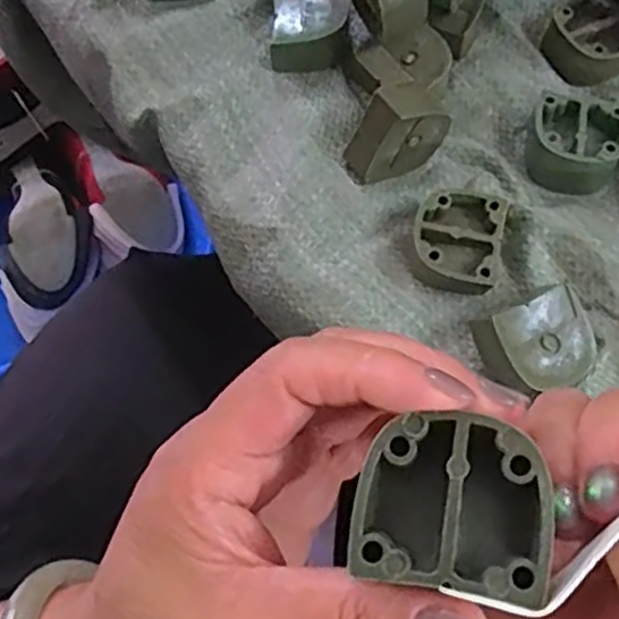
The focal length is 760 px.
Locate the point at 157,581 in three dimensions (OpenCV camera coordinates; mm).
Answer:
(-38, 68, 190)

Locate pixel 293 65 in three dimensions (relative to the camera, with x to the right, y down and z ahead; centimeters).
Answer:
(-0.8, -12.6, 39.1)

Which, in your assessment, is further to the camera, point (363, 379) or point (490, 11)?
point (490, 11)

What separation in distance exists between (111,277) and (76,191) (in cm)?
60.7

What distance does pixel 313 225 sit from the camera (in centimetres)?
36.0

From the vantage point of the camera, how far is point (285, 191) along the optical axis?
364 millimetres

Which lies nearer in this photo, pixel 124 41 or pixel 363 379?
pixel 363 379

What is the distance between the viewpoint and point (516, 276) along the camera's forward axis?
13.74 inches

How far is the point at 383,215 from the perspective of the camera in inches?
14.35

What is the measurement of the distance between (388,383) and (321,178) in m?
0.208

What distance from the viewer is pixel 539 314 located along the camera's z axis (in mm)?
318

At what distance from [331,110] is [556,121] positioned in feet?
0.366

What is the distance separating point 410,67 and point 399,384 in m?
0.251

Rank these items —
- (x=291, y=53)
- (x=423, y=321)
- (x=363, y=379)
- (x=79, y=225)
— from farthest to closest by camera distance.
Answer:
(x=79, y=225) > (x=291, y=53) > (x=423, y=321) > (x=363, y=379)

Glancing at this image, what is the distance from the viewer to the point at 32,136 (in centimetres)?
103.5

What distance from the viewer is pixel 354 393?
0.178m

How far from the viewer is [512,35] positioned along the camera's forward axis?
1.307 ft

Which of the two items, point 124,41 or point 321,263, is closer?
point 321,263

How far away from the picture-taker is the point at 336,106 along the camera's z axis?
1.247 ft

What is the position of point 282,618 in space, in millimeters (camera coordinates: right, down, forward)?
(-6, 74, 182)

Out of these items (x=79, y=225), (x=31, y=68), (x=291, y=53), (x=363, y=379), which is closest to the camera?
(x=363, y=379)

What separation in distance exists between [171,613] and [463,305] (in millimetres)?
207
